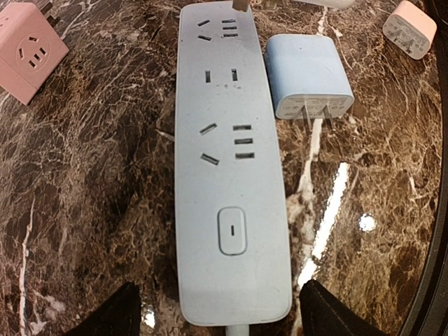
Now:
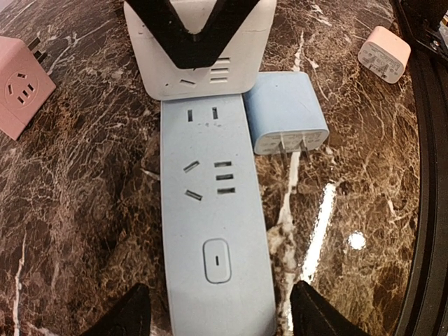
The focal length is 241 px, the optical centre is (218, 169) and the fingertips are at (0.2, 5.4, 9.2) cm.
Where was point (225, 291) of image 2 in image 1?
[239, 264]
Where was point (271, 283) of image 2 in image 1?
[289, 257]
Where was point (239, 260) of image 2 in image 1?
[256, 230]
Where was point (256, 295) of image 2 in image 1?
[272, 270]
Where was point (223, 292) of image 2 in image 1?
[237, 264]
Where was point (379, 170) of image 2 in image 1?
[401, 145]
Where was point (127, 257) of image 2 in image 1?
[138, 221]
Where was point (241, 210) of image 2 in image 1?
[260, 176]
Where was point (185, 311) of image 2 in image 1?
[195, 284]
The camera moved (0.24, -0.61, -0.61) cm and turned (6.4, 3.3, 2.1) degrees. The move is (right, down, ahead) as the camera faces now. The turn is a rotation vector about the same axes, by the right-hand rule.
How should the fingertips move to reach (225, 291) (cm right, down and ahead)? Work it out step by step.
Match in image 1: (239, 264)
Lens distortion: too large to triangulate
Depth by eye ≈ 8.7 cm
Right of the camera ≈ 0.3 cm
Down from the camera ≈ 4.9 cm
From the fingertips = (right, down, depth) - fingertips = (0.3, 4.9, 8.7) - (0.2, 5.4, 9.2) = (0.1, -0.5, -0.5) cm
Between the fingers? yes
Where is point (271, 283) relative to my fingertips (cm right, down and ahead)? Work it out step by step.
Match in image 1: (289, 257)
Lens distortion: too large to triangulate
Depth by eye ≈ 8.8 cm
Right of the camera ≈ 2.2 cm
Down from the camera ≈ 4.7 cm
From the fingertips = (right, down, depth) - fingertips = (2.2, 4.7, 8.8) - (0.2, 5.4, 9.2) = (2.0, -0.7, -0.4) cm
Between the fingers? yes
